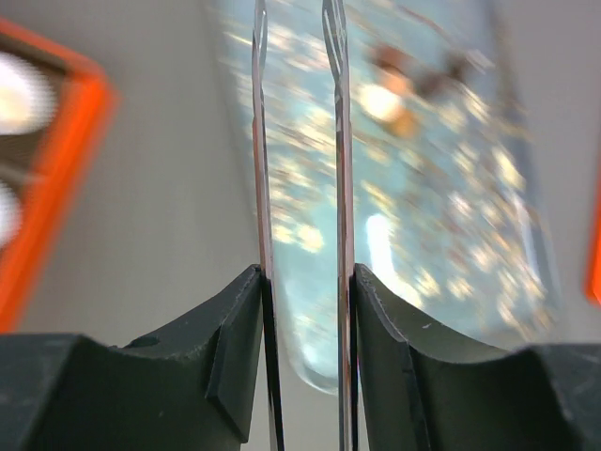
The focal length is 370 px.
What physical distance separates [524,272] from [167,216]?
15.68 inches

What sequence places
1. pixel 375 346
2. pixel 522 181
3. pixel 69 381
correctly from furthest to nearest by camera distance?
pixel 522 181 → pixel 375 346 → pixel 69 381

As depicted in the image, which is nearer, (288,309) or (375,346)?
(375,346)

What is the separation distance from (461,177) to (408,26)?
0.576 ft

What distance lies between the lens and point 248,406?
0.114 m

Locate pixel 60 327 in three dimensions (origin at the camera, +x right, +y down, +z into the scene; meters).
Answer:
(-0.230, 0.095, 0.341)

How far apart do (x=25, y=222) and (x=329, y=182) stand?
0.885ft

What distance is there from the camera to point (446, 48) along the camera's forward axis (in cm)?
40.8

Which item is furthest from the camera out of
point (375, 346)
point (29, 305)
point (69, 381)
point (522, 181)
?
point (522, 181)

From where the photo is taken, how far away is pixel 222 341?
81mm

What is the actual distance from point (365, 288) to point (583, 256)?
1.478 ft

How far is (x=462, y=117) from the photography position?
408 mm

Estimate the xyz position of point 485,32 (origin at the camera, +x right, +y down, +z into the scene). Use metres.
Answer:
(0.207, -0.223, 0.417)

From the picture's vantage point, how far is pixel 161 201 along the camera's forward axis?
35.9 cm

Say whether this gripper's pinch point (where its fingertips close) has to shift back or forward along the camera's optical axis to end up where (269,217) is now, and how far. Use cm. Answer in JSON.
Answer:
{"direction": "forward", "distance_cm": 22.3}

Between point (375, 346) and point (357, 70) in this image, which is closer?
point (375, 346)

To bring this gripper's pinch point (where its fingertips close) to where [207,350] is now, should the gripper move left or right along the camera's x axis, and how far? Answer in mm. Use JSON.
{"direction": "left", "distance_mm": 20}

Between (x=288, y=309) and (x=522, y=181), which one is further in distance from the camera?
(x=522, y=181)

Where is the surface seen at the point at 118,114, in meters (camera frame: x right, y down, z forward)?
(-0.181, -0.109, 0.353)

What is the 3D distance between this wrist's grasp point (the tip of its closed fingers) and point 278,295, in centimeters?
22.7

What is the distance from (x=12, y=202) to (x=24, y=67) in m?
0.116

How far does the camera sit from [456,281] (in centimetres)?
40.5

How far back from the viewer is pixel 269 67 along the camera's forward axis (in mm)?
375

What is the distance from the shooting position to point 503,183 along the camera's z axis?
41.7 centimetres

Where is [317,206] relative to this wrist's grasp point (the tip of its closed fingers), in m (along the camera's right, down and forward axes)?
(0.012, -0.040, 0.230)

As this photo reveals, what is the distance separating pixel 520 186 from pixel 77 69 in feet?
1.518

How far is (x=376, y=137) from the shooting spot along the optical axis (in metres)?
0.390
